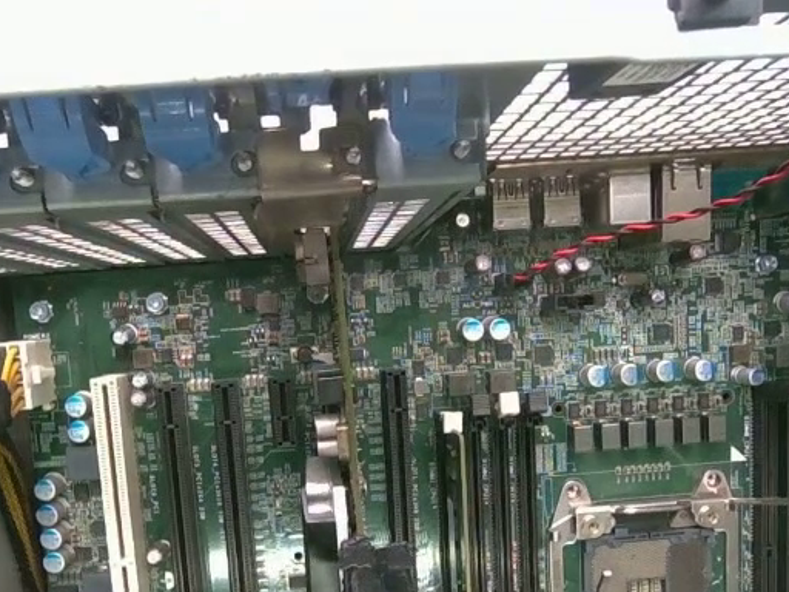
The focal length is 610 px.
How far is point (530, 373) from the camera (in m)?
0.229
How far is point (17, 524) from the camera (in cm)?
21.6
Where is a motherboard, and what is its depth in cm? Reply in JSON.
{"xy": [550, 423], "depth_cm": 23.1}
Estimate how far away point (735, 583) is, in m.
0.239
